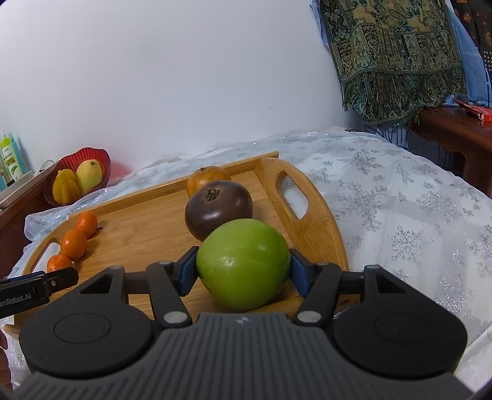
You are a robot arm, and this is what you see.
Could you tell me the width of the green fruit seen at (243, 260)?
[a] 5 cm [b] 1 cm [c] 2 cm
a

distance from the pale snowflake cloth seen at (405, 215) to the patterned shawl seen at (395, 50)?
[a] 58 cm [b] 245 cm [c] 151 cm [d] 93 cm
a

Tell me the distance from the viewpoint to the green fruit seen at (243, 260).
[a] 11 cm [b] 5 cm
a

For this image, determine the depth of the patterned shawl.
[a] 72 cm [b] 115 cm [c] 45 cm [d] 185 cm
c

